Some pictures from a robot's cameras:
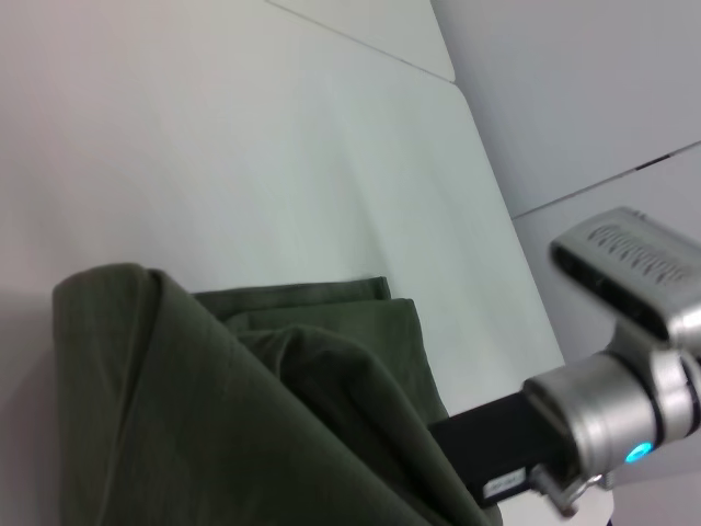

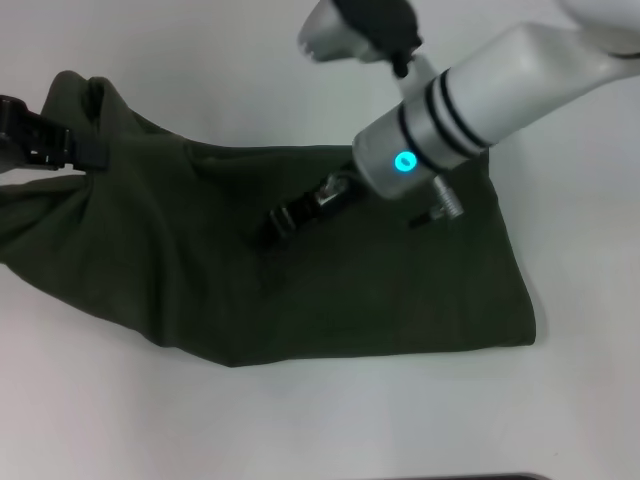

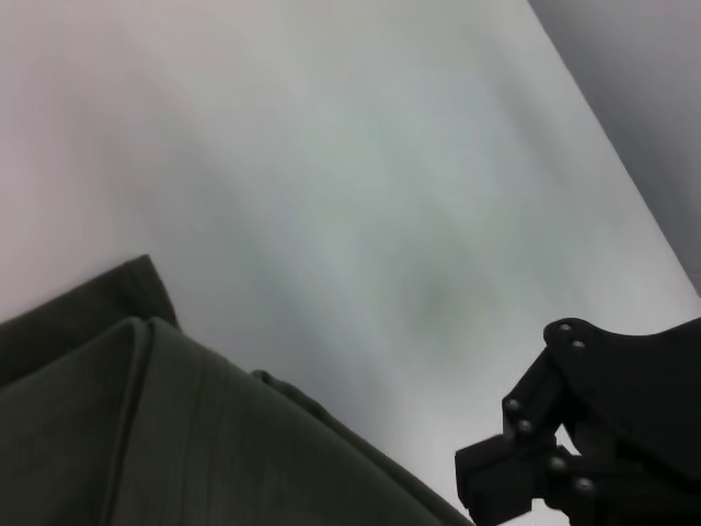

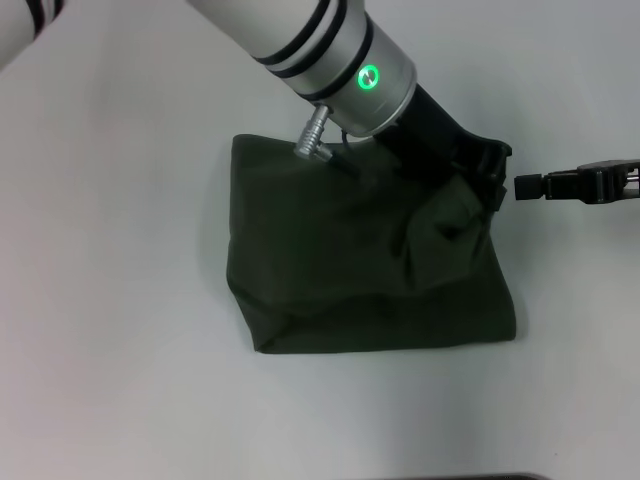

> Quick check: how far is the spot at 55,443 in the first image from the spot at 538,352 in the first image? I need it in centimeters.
63.5 cm.
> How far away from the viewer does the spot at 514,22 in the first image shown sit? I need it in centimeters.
90.7 cm.
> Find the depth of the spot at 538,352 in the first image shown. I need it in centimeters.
80.8 cm.
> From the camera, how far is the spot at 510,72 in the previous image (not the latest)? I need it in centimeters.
49.8 cm.
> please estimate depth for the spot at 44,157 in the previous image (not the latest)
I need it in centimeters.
26.0 cm.
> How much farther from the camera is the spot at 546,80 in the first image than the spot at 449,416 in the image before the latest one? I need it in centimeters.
54.9 cm.
